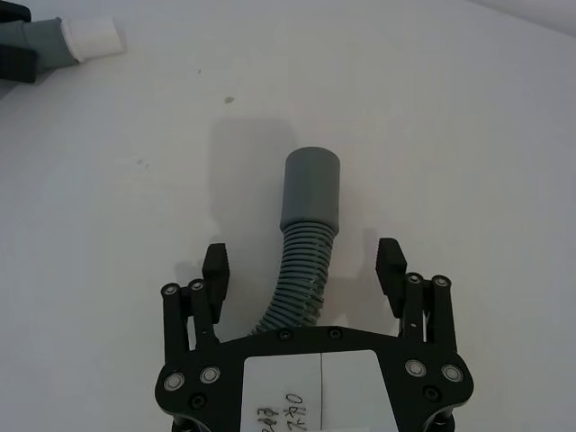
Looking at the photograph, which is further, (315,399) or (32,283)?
(32,283)

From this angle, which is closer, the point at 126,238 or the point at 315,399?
the point at 315,399

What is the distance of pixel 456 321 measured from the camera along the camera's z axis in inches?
6.16

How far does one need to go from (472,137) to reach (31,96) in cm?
23.7

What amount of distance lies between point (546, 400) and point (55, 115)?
26.7 cm

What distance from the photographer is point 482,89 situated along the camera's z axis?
7.99 inches

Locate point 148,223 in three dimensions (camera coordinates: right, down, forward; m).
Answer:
(-0.066, 0.004, 0.165)

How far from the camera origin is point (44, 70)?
0.622ft

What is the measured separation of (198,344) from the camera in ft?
0.404

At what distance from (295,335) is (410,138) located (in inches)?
4.95

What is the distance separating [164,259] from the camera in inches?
6.30

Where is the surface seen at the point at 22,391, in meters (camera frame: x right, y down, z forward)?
(-0.107, 0.070, 0.141)

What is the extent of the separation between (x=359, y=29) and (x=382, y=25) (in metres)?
0.015

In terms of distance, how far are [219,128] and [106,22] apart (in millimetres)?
84

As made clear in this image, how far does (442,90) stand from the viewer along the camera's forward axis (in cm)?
20.1

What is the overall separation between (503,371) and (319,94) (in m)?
0.161

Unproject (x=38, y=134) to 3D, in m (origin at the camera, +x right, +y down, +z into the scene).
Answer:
(-0.128, -0.041, 0.178)

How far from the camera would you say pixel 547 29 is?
0.223 m

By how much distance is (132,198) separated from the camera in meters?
0.169

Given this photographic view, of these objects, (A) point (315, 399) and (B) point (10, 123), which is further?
(B) point (10, 123)

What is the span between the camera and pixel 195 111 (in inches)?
7.36
